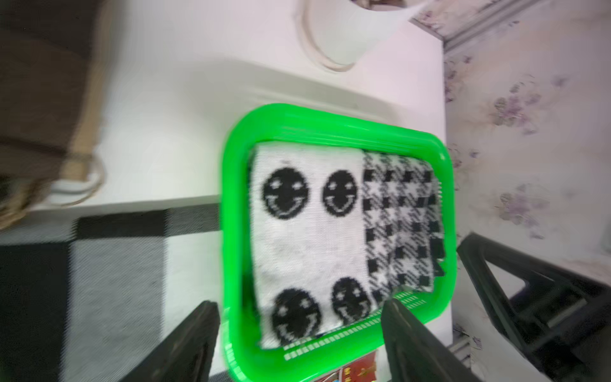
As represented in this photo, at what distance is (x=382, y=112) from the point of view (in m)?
0.43

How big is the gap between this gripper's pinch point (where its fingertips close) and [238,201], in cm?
13.4

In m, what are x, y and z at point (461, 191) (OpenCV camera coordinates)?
(0.437, 0.008, 0.588)

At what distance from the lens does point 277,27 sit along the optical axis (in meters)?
0.32

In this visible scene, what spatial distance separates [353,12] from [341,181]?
19.3cm

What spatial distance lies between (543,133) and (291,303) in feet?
2.00

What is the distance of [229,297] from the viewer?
0.632ft

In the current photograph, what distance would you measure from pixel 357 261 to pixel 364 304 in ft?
0.18

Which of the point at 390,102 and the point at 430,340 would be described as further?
the point at 390,102

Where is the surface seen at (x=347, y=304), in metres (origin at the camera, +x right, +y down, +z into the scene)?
(0.060, 0.146, 0.287)

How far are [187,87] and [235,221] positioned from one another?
0.581ft

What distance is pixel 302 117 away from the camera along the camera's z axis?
0.24m

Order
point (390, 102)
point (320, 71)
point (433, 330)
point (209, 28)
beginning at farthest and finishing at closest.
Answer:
point (433, 330)
point (390, 102)
point (320, 71)
point (209, 28)

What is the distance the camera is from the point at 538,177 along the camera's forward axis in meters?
0.46

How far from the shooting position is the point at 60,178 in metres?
0.19

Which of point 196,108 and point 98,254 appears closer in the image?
point 98,254

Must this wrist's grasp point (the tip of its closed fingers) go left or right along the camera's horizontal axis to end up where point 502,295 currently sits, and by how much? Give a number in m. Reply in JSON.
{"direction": "right", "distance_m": 0.162}

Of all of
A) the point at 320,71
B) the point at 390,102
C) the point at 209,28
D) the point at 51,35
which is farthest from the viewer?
the point at 390,102

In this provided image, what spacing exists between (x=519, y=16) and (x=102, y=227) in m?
0.84

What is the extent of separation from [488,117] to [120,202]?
0.75 m

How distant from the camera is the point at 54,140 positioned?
0.624ft

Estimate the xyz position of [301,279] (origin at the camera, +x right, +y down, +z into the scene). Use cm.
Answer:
(-0.1, 10.7, 26.8)

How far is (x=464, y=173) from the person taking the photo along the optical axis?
58.1 centimetres

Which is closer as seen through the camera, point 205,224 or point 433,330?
point 205,224

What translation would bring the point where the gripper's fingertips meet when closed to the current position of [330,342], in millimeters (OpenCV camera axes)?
(33, 123, 163)

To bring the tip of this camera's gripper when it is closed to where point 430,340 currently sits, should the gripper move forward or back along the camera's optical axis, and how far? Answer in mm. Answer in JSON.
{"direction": "back", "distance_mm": 26}

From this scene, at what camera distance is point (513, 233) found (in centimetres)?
49.5
